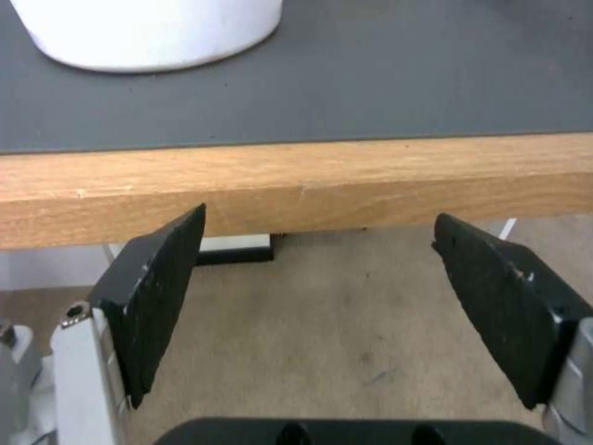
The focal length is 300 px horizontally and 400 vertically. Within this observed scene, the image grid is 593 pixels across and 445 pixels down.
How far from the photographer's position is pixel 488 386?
0.92 metres

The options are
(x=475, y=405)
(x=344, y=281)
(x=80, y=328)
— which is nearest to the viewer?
(x=80, y=328)

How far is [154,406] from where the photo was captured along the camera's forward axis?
0.86 metres

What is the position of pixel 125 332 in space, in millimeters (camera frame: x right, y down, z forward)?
(-43, 21, 77)

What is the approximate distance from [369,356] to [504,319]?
0.94m

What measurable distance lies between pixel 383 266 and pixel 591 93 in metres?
1.03

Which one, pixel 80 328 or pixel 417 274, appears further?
pixel 417 274

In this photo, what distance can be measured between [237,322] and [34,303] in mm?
736

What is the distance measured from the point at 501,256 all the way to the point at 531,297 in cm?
1.4

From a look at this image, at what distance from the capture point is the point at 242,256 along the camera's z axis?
1.17 metres

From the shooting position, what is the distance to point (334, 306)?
1.07 m

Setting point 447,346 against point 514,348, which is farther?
point 447,346

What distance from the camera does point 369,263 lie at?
120.0 centimetres

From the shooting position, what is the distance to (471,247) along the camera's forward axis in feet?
0.35

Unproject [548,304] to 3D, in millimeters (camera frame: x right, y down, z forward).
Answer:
(66, 16, 78)

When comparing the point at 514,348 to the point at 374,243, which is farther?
the point at 374,243

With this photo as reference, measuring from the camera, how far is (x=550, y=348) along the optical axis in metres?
0.08

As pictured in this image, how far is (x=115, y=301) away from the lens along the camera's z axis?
0.254 ft

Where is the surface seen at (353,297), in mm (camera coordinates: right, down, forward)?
(213, 198, 1099)

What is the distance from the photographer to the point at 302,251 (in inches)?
48.46

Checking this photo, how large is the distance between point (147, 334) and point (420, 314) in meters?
1.12

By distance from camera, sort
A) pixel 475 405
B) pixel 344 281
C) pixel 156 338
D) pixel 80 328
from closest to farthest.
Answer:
1. pixel 80 328
2. pixel 156 338
3. pixel 475 405
4. pixel 344 281

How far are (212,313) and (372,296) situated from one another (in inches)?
22.68
